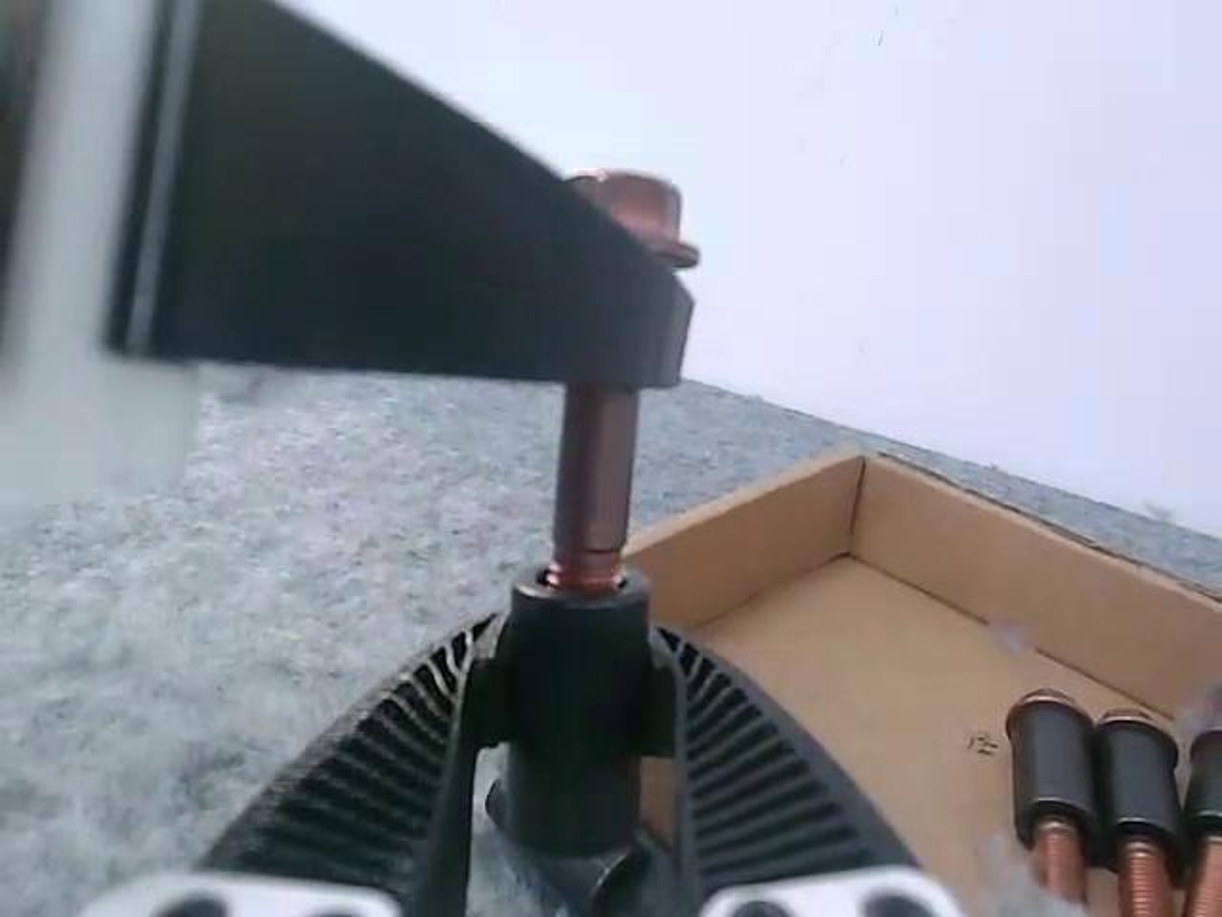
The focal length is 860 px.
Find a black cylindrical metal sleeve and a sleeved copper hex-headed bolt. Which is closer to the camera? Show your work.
Black cylindrical metal sleeve: at (575, 650), depth ≈ 11.5 cm
Sleeved copper hex-headed bolt: at (1045, 725), depth ≈ 22.1 cm
Depths: 11.5 < 22.1
Closer: black cylindrical metal sleeve
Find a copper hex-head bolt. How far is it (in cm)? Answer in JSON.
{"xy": [642, 201], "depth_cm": 11.2}
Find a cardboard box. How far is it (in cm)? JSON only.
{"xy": [854, 581], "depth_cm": 30.0}
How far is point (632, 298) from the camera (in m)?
0.092
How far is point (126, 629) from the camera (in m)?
0.236
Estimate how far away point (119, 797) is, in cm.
18.8
